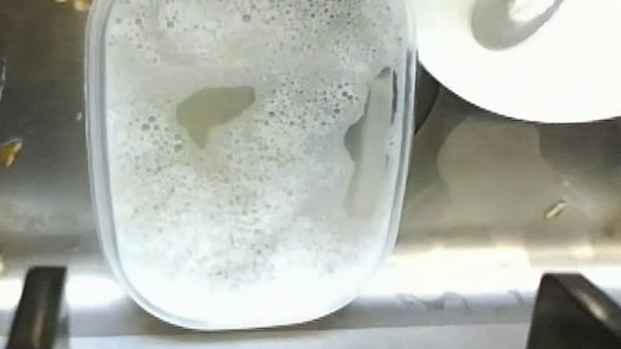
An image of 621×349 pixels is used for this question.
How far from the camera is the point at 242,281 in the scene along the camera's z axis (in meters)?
0.447

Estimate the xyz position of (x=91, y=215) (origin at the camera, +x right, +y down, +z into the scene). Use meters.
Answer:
(-0.120, 0.022, 0.462)

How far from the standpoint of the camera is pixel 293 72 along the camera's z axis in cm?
40.4

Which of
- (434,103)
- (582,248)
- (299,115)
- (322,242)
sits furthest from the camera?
(582,248)

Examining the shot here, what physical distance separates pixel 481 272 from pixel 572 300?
1.212 ft

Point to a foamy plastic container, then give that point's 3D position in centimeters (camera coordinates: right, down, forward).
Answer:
[256, 178], at (-2.7, 0.2, 42.4)

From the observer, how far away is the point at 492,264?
52.3 centimetres

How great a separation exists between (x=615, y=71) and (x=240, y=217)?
0.656 ft

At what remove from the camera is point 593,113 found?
46.4 centimetres

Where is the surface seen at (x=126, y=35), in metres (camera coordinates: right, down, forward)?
(-0.081, -0.062, 0.377)

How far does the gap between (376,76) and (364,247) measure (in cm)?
9.1

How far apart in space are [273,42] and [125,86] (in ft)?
0.228

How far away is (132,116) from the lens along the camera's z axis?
39.5 cm

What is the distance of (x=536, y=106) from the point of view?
458mm

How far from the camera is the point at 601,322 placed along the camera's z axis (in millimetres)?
148

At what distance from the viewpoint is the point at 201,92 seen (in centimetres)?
39.8

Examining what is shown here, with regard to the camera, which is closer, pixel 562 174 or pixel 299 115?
pixel 299 115
